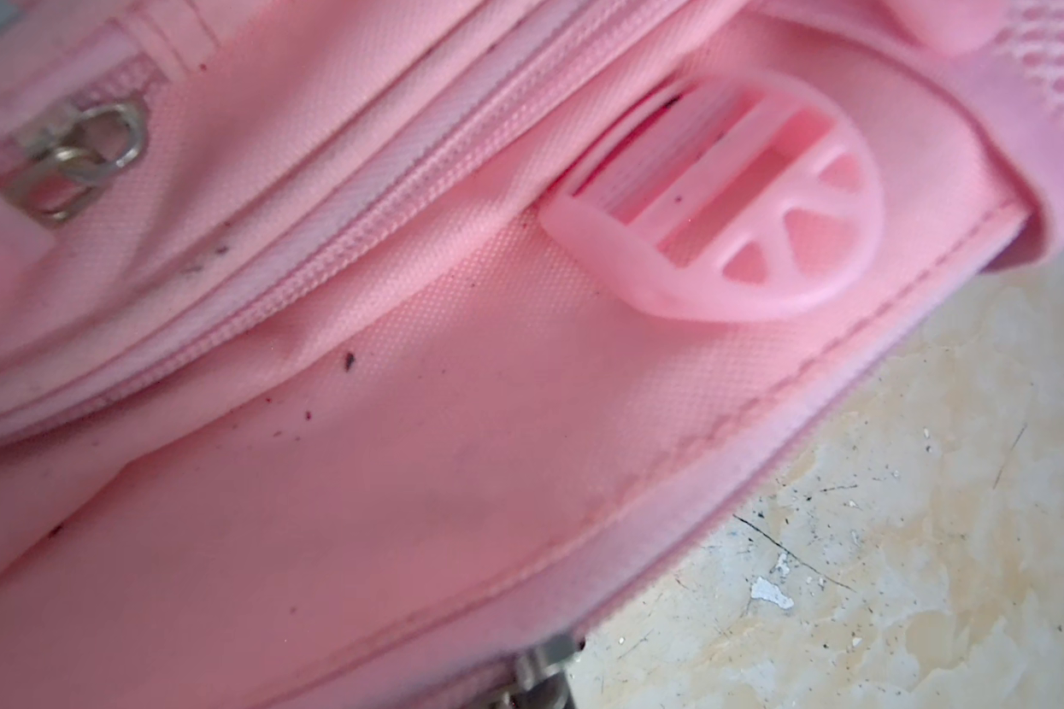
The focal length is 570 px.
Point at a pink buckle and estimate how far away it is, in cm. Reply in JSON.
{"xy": [755, 154], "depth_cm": 7.5}
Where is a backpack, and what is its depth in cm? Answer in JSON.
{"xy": [294, 229], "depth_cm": 8.1}
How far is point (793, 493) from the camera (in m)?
0.226
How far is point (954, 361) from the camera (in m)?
0.248
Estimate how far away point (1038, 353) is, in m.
0.262
